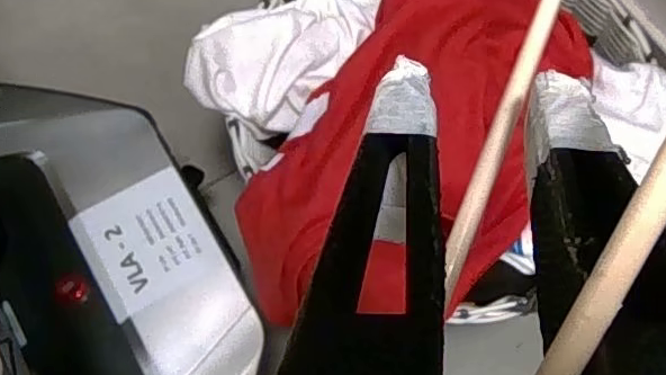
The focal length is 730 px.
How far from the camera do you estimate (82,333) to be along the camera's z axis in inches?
26.45

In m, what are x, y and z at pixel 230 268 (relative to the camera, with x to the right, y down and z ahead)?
(-0.089, 0.071, 0.685)

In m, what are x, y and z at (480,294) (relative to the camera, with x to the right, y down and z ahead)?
(0.120, 0.085, 0.590)

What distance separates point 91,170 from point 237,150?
16.0 centimetres

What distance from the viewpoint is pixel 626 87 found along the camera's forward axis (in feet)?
2.019

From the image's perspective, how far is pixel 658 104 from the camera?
1.985ft

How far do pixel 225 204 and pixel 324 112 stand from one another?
1.226 feet

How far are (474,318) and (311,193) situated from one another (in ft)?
0.528

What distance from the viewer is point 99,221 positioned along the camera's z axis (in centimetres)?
69.6

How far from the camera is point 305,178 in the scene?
598 millimetres

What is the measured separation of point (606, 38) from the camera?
0.687m

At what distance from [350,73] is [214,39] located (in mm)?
128

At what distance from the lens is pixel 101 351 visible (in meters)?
0.668

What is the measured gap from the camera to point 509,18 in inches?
23.28

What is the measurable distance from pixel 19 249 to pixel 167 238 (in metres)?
0.128

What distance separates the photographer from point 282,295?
62.1cm

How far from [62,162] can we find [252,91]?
0.671 feet

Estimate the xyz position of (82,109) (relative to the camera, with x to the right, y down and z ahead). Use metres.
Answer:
(-0.235, -0.075, 0.728)
